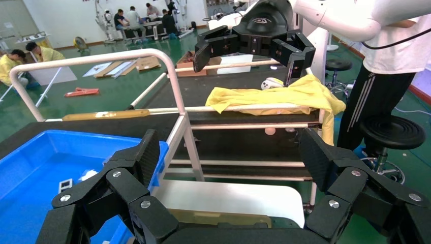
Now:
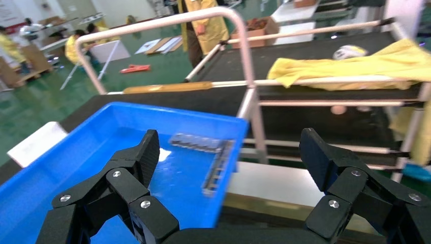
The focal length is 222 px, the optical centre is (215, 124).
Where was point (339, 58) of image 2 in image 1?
[265, 87]
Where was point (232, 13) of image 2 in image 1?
[162, 55]
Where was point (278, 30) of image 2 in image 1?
[220, 61]
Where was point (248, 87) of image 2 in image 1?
[180, 114]
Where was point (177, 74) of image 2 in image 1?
[129, 98]
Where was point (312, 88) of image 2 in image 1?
[243, 113]
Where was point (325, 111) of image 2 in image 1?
[259, 132]
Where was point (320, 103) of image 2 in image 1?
[249, 126]
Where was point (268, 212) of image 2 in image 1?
[194, 222]
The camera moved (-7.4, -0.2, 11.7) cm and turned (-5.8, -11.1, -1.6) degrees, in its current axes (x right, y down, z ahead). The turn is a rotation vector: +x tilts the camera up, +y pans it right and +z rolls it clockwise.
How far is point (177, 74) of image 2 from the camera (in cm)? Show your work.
Match in image 1: (129, 98)
Lens distortion: small
Corrected for the turn = (129, 98) rotated by (5.8, 11.1, 1.6) degrees = (176, 75)
Disparity in x = 176 - 177 = -1 px, too small to triangulate
Depth by eye ~ 392.3 cm
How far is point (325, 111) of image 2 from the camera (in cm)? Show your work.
Match in image 1: (259, 132)
Lens distortion: small
Corrected for the turn = (259, 132) rotated by (5.8, 11.1, 1.6) degrees = (306, 111)
Disparity in x = 306 - 325 = -19 px
Pixels from centre = 306 - 215 = 91 px
Depth = (focal length * move right - pixels from centre * move ahead) / disparity = (222 * (-7.4) - 91 * 11.7) / (-19) = (-1642.8 - 1064.7) / (-19) = -2707.5 / (-19) = 142.5 cm
